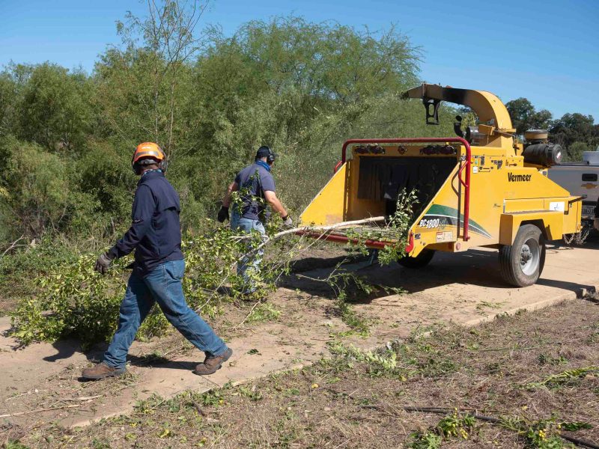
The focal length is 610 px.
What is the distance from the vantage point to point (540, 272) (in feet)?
29.3

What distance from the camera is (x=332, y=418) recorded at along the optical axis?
4301 mm

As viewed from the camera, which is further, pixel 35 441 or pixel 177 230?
pixel 177 230

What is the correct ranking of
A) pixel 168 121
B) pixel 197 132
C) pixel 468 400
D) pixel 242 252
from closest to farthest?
pixel 468 400 → pixel 242 252 → pixel 168 121 → pixel 197 132

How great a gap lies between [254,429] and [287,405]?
476 mm

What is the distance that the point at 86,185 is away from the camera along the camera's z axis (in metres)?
12.4

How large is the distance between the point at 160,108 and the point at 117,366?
6.46 meters

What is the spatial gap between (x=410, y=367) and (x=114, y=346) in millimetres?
2550

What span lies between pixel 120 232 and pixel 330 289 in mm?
4465

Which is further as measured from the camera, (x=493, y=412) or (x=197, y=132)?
(x=197, y=132)

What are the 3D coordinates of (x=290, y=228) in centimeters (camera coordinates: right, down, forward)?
(-11, 5, 786)

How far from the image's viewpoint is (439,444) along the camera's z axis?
12.8ft

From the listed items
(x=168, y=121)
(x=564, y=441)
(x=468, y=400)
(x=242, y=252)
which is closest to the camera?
(x=564, y=441)

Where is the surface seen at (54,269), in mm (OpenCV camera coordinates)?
(-2793, 507, 6941)

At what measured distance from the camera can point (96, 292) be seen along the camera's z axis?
6.02 meters

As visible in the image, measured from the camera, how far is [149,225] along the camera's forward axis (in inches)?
191

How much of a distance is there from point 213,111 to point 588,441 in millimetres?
12603

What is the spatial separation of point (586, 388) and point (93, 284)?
445 centimetres

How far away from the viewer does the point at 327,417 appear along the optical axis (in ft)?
14.2

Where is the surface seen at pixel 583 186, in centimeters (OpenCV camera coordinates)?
(599, -80, 1284)

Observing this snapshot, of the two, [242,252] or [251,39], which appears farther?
[251,39]

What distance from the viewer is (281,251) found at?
7.11 m

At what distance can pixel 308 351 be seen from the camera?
584 centimetres
